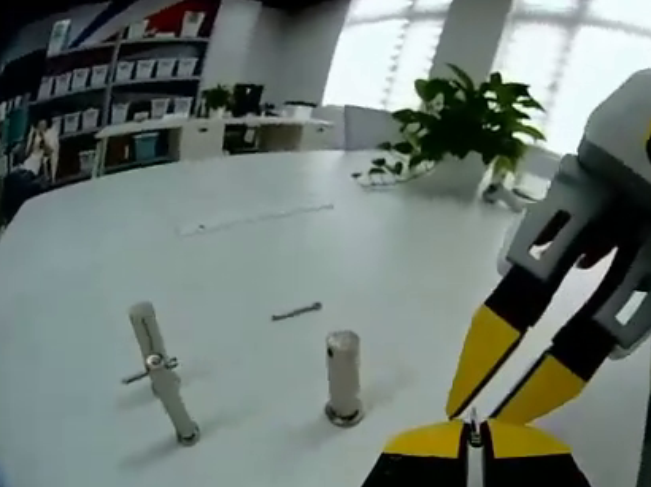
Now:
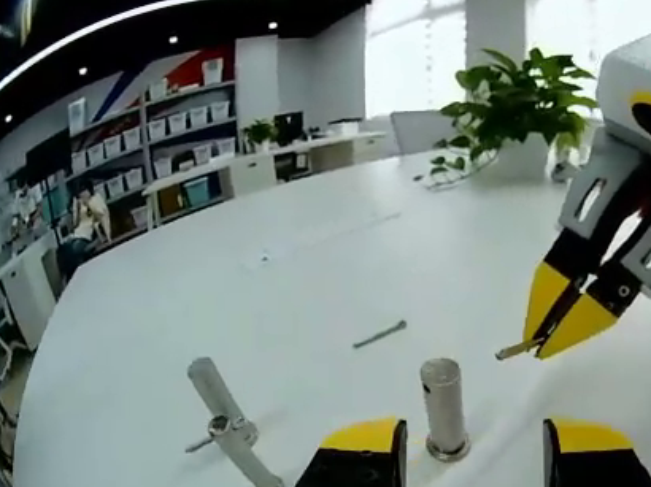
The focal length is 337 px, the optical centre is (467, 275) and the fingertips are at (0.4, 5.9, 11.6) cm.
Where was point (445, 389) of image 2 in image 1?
[345, 356]
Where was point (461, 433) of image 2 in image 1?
[355, 401]
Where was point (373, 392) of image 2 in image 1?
[286, 361]
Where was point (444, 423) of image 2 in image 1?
[342, 390]
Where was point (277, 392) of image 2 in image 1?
[201, 347]
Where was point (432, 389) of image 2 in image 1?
[335, 356]
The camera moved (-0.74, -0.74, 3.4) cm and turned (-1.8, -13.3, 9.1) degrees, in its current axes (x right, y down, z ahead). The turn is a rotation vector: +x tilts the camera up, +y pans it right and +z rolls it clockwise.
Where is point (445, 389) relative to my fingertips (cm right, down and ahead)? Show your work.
In image 1: (345, 356)
Lens distortion: too large to triangulate
Depth ≈ 15.0 cm
Right of the camera ≈ -1.0 cm
Down from the camera ≈ 5.3 cm
From the fingertips = (right, down, depth) - fingertips = (-1.0, 5.3, 15.0) - (0.4, 5.9, 11.6) = (-1.4, -0.6, 3.4) cm
Between the fingers? no
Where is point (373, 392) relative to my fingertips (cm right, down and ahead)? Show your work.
In image 1: (286, 361)
Lens distortion: too large to triangulate
Depth ≈ 22.2 cm
Right of the camera ≈ -6.6 cm
Down from the camera ≈ 8.3 cm
From the fingertips = (right, down, depth) - fingertips = (-6.6, 8.3, 22.2) - (0.4, 5.9, 11.6) = (-7.0, 2.4, 10.6) cm
Between the fingers? no
